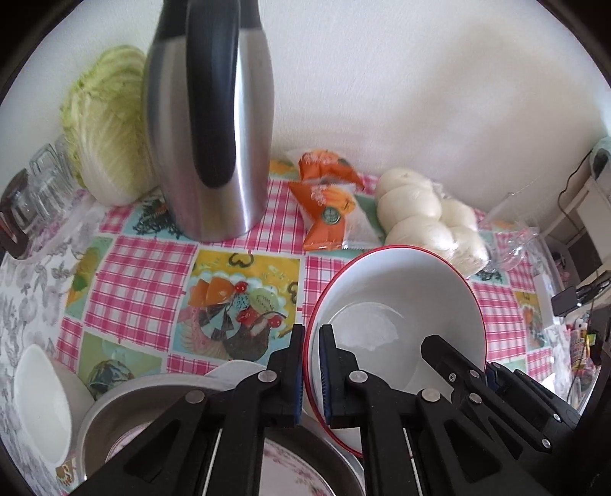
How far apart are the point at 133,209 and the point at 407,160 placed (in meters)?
0.452

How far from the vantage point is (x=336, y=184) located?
0.275 meters

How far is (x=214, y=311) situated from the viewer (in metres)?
0.209

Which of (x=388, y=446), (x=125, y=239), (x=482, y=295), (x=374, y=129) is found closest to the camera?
(x=388, y=446)

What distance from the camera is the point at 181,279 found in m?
0.218

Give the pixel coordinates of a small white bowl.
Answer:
(38,400)

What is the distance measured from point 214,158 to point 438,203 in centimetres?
25.2

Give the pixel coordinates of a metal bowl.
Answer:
(114, 408)

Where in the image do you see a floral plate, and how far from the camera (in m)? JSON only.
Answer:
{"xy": [290, 469], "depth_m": 0.121}

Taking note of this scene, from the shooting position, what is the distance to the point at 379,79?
245 mm

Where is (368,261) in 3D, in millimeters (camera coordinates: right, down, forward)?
(31, -4, 120)

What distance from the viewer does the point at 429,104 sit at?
0.265 m

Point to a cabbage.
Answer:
(102,126)

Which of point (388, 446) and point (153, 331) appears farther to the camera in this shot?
point (153, 331)

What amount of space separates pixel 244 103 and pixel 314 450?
0.250m

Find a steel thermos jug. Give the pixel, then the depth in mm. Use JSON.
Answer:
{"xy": [214, 126], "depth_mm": 98}

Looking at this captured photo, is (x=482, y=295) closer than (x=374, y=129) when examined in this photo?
Yes

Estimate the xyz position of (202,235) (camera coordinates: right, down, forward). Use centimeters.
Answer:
(-11.7, -3.7, 23.8)

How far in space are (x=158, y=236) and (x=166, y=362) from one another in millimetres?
150

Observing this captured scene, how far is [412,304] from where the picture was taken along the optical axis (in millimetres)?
147

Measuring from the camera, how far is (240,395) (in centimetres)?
6.5

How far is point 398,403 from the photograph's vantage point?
6.6 cm
